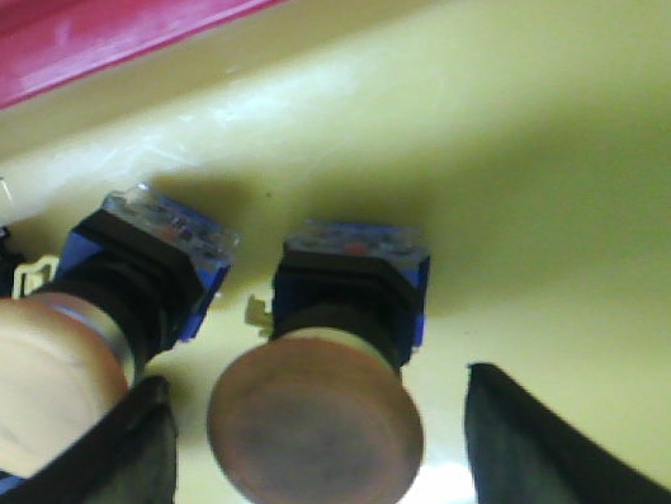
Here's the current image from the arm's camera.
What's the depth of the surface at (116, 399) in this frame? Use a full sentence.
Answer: The depth of the surface at (116, 399) is 4.3 in.
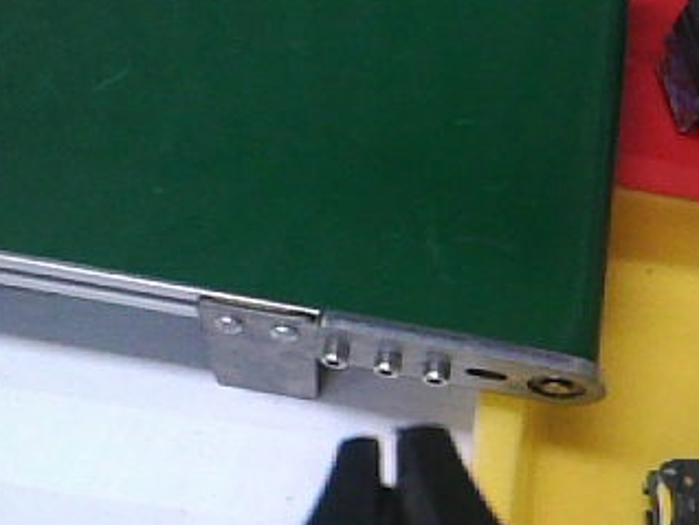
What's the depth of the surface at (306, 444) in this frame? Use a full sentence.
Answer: The depth of the surface at (306, 444) is 13.9 in.
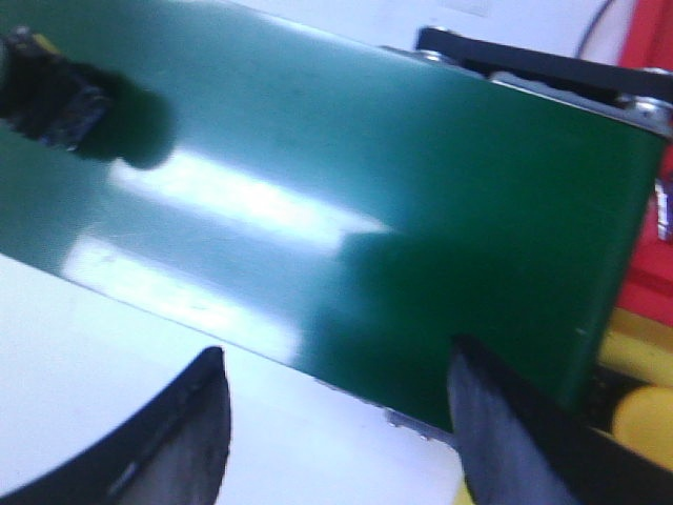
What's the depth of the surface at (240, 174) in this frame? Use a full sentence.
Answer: The depth of the surface at (240, 174) is 9.2 in.
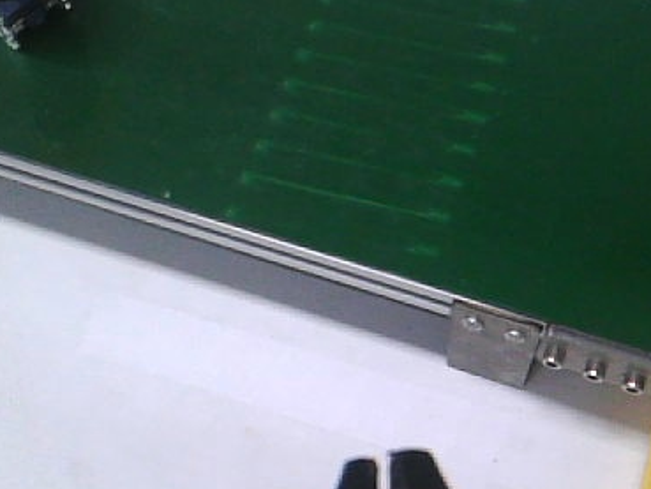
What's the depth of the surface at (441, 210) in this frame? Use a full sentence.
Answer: The depth of the surface at (441, 210) is 12.5 in.
